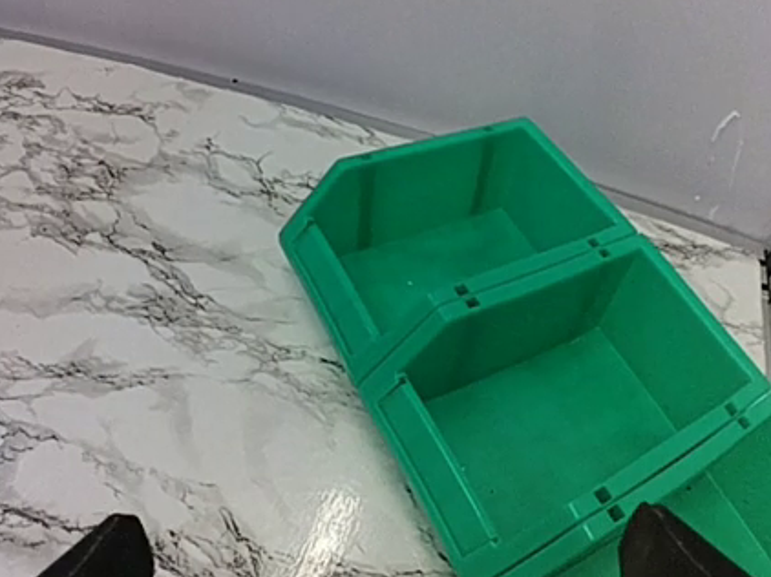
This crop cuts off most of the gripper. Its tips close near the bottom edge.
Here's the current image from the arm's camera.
Q1. aim check on the bright green moulded plastic bin at (481,207), tolerance 4.7 cm
True or false?
A1. False

Q2. What forward distance along the gripper's pointing direction separates the fingertips from the bright green moulded plastic bin at (481,207)?
A2. 35.4 cm

